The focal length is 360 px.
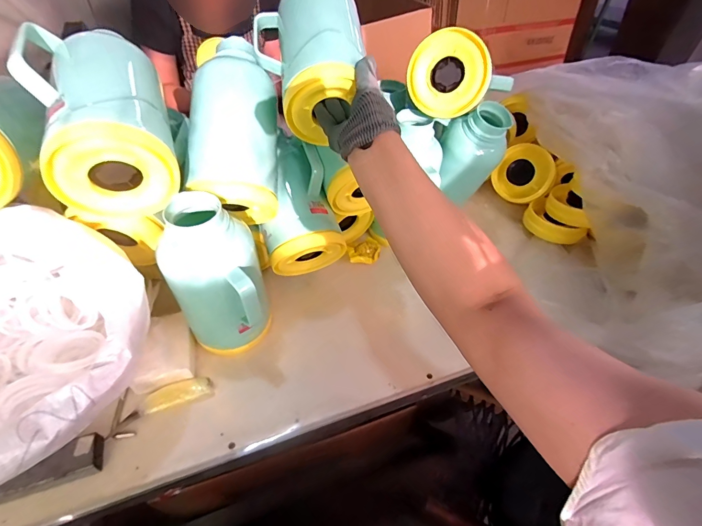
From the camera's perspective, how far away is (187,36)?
3.666 feet

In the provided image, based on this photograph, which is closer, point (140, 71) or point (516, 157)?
point (140, 71)

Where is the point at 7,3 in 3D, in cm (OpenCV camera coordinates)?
(-55.8, -42.2, 58.8)

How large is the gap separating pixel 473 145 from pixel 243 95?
428 mm

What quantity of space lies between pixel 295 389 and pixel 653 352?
527mm

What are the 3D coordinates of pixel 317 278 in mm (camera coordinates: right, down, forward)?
(-66, 30, 714)

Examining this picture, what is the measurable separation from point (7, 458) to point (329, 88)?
539 millimetres

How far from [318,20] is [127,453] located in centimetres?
68.4

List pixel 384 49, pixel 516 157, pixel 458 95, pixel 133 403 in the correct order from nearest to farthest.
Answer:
1. pixel 133 403
2. pixel 458 95
3. pixel 516 157
4. pixel 384 49

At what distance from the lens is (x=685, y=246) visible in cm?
58.0

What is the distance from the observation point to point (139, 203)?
459mm

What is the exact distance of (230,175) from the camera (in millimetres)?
496

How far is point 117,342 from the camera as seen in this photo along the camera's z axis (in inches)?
16.34

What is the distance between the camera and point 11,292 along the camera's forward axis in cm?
45.1

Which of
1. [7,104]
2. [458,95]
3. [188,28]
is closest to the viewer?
[7,104]

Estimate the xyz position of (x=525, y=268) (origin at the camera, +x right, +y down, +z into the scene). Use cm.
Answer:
(37.5, 1.1, 77.8)

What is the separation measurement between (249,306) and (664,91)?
2.637 ft

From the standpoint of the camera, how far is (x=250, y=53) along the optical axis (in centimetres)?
56.2

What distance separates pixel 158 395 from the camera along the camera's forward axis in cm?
54.3

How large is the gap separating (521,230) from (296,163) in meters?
0.544

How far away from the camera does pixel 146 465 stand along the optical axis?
501 millimetres

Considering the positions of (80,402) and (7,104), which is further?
(7,104)

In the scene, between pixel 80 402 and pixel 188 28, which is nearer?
pixel 80 402
